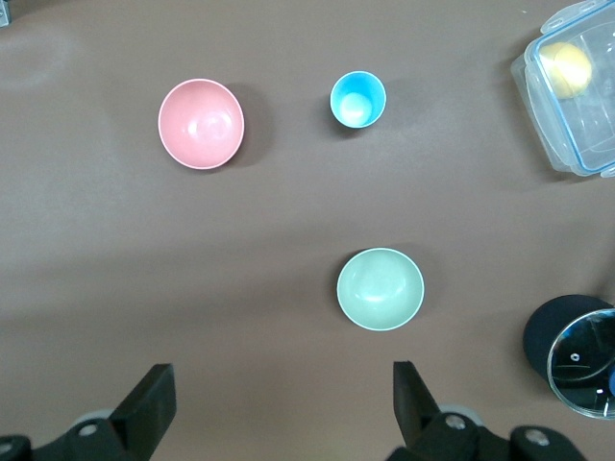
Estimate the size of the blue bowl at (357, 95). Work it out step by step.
True size ≈ 8.4 cm
Edge pixels: (358, 71), (358, 128)
Size in pixels = 128 - 71 = 57 px
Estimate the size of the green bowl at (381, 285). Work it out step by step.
True size ≈ 14.0 cm
Edge pixels: (337, 289), (424, 289)
Size in pixels = 424 - 337 = 87 px
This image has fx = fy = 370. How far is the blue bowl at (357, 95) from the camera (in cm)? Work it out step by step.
Distance from the camera = focal length × true size / size in pixels = 370 × 8.4 / 57 = 54.5 cm
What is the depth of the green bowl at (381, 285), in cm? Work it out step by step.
Distance from the camera = focal length × true size / size in pixels = 370 × 14.0 / 87 = 59.5 cm
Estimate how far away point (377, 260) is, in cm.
62.1
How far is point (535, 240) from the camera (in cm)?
59.8
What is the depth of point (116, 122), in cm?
62.6
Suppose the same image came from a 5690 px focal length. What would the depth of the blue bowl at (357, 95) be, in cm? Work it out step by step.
Distance from the camera = focal length × true size / size in pixels = 5690 × 8.4 / 57 = 838.5 cm
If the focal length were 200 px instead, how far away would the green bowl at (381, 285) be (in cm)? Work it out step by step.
Distance from the camera = focal length × true size / size in pixels = 200 × 14.0 / 87 = 32.2 cm
